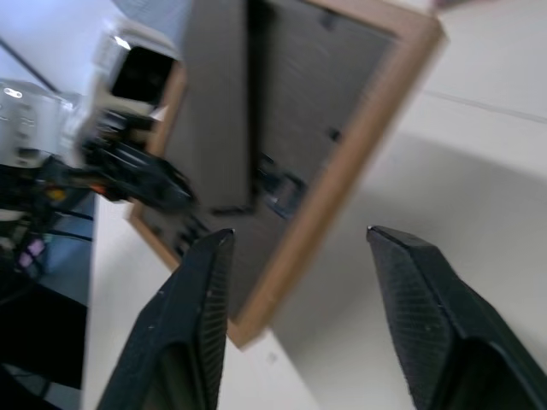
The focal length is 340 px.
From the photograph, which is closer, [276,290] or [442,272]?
[442,272]

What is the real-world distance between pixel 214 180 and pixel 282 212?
4.6 cm

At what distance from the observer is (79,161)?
234 millimetres

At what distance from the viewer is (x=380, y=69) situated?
0.132 metres

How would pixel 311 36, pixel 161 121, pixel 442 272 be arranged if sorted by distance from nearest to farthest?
pixel 442 272, pixel 311 36, pixel 161 121

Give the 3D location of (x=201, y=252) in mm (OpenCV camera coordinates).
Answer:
(-16, 11, 79)

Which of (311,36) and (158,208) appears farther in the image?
(158,208)

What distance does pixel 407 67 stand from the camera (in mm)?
127

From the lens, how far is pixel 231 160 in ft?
0.570

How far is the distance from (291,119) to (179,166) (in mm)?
85

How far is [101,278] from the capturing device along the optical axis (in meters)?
0.399

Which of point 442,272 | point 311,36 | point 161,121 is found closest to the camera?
point 442,272

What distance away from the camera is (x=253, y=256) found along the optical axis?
170mm

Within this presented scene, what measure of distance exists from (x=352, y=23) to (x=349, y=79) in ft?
0.077

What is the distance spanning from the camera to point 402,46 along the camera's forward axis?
0.128 metres

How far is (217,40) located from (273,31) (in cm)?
2.8

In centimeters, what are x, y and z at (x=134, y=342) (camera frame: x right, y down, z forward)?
(-2.4, 2.5, 6.1)

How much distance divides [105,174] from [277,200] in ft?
0.455

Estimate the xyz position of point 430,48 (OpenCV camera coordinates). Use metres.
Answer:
(0.061, -0.059, 0.125)

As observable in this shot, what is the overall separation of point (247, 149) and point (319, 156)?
39 millimetres

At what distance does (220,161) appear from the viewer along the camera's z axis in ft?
0.581

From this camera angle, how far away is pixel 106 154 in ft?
0.745

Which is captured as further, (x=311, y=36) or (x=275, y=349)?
(x=275, y=349)
